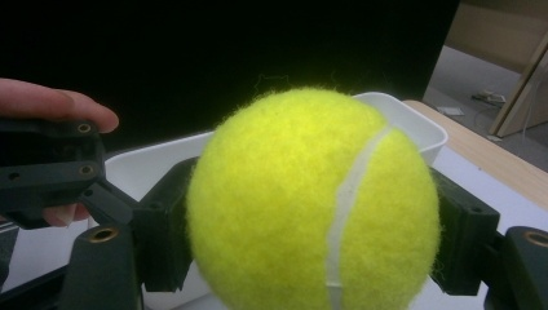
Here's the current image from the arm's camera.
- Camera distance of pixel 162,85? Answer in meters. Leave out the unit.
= 1.055
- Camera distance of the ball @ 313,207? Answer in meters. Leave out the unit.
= 0.048
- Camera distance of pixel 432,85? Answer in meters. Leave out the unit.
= 2.008
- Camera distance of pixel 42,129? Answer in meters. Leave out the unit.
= 0.116
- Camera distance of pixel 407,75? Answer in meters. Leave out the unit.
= 1.331
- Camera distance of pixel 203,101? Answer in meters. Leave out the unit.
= 1.163
